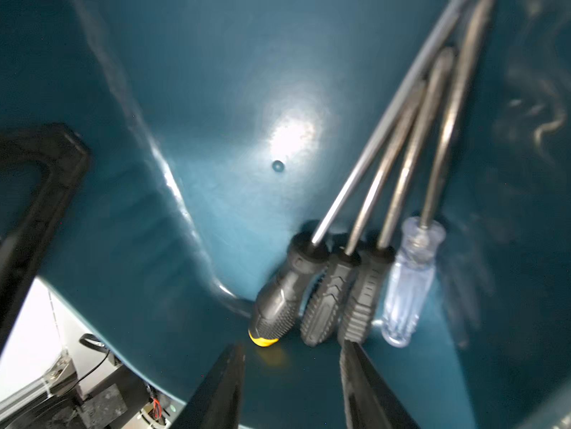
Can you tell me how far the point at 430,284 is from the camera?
115 mm

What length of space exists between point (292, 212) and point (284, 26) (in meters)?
0.072

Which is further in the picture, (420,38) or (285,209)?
(285,209)

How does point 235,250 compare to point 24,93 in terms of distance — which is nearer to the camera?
point 24,93

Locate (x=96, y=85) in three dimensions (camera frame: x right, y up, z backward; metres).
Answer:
(-0.068, 0.043, -0.089)

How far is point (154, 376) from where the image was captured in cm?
12.7

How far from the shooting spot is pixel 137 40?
0.291 ft

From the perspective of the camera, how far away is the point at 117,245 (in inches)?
4.47

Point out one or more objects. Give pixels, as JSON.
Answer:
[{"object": "clear handle", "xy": [410, 282]}]

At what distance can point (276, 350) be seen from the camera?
0.153 m

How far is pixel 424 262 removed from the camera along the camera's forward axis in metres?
0.110

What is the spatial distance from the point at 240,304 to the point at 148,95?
0.126 m

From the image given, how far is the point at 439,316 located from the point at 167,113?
0.153 meters

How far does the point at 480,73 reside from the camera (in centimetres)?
6.9

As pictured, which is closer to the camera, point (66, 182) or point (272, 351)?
point (66, 182)

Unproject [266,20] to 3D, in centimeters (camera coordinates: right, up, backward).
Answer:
(-0.6, 5.9, -7.9)

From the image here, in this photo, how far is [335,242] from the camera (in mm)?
126
